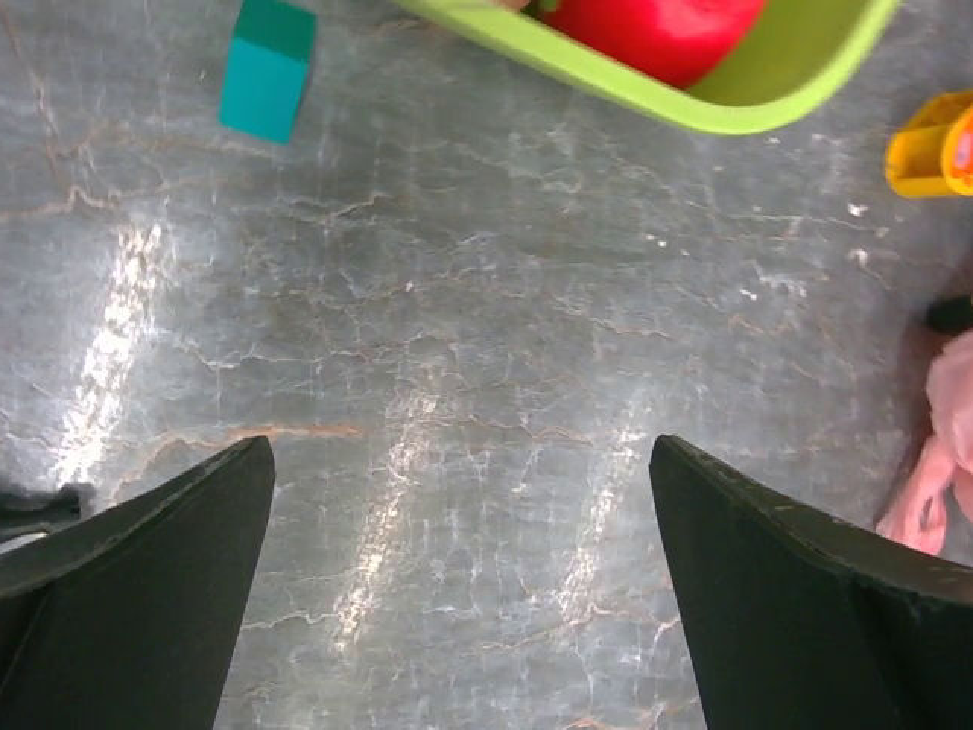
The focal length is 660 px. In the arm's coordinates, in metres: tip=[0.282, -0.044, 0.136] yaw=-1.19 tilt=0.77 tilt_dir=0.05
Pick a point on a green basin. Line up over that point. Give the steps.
Green basin: at (797, 57)
Spot straight below the gripper: (366, 364)
Error right in the image ≈ 0.143 m
Error up in the image ≈ 0.113 m
Image right, in the arm's axes = (cos(yaw), sin(yaw)) = (cos(-1.19), sin(-1.19)) = (0.372, -0.928)
Image up, in the arm's axes = (-sin(yaw), cos(yaw)) = (0.928, 0.372)
Move = error right × image right + error up × image up = 0.143 × (0.372, -0.928) + 0.113 × (0.928, 0.372) = (0.158, -0.091) m
New position = tip + move = (0.282, -0.044) + (0.158, -0.091) = (0.440, -0.135) m
Length of the move = √(0.158² + (-0.091)²) = 0.182 m
Lined up already (within 0.02 m)? 0.182 ≥ 0.02, so no
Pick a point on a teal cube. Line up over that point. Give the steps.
Teal cube: at (272, 38)
Spot straight below the gripper: (366, 364)
Error right in the image ≈ -0.032 m
Error up in the image ≈ 0.116 m
Image right, in the arm's axes = (cos(yaw), sin(yaw)) = (cos(-1.19), sin(-1.19)) = (0.372, -0.928)
Image up, in the arm's axes = (-sin(yaw), cos(yaw)) = (0.928, 0.372)
Move = error right × image right + error up × image up = -0.032 × (0.372, -0.928) + 0.116 × (0.928, 0.372) = (0.096, 0.073) m
New position = tip + move = (0.282, -0.044) + (0.096, 0.073) = (0.378, 0.029) m
Length of the move = √(0.096² + 0.073²) = 0.121 m
Lined up already (within 0.02 m)? 0.121 ≥ 0.02, so no
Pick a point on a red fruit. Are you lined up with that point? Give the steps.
Red fruit: at (666, 37)
Spot straight below the gripper: (366, 364)
Error right in the image ≈ 0.088 m
Error up in the image ≈ 0.113 m
Image right, in the arm's axes = (cos(yaw), sin(yaw)) = (cos(-1.19), sin(-1.19)) = (0.372, -0.928)
Image up, in the arm's axes = (-sin(yaw), cos(yaw)) = (0.928, 0.372)
Move = error right × image right + error up × image up = 0.088 × (0.372, -0.928) + 0.113 × (0.928, 0.372) = (0.138, -0.040) m
New position = tip + move = (0.282, -0.044) + (0.138, -0.040) = (0.420, -0.084) m
Length of the move = √(0.138² + (-0.040)²) = 0.144 m
Lined up (within 0.02 m)? 0.144 ≥ 0.02, so no
